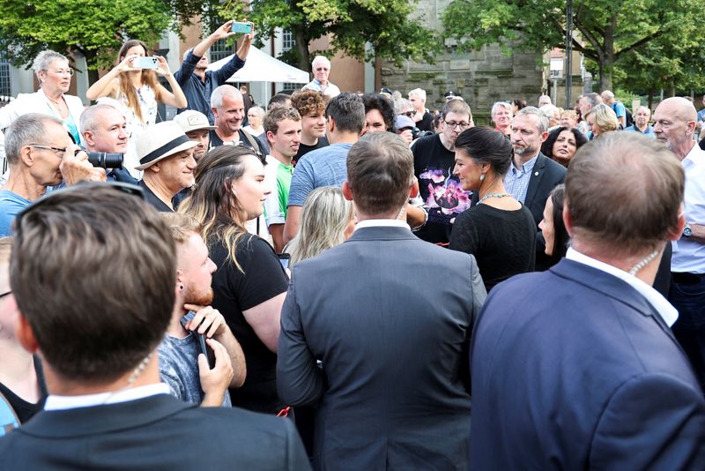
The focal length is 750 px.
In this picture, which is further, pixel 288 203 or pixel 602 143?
pixel 288 203

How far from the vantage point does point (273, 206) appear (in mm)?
5461

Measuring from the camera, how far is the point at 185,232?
109 inches

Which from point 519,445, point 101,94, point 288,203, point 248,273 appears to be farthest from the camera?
point 101,94

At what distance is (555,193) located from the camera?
4480 mm

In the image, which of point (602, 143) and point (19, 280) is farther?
point (602, 143)

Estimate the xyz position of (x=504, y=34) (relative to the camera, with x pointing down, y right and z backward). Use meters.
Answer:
(-7.81, 5.92, -29.28)

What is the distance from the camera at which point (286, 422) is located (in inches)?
57.3

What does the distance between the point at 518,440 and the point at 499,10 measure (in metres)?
28.6

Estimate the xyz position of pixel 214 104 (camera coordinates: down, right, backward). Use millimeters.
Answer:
(-1089, -1148, -6258)

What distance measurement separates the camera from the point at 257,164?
3.58 meters

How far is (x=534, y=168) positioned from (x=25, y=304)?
5.26 meters

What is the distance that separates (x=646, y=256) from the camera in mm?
1865

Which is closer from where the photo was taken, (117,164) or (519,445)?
(519,445)

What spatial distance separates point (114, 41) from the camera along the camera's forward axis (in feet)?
99.6

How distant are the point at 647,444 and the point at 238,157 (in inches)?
95.6

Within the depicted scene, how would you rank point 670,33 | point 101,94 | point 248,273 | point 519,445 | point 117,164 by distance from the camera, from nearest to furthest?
point 519,445
point 248,273
point 117,164
point 101,94
point 670,33

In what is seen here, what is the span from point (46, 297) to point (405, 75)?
33.5 m

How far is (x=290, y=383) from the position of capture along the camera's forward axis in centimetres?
274

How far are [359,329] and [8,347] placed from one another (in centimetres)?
115

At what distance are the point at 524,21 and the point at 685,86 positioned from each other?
13.8 metres

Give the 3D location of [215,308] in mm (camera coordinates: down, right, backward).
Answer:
(310, -585, -3209)

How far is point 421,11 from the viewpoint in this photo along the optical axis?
33.5 meters
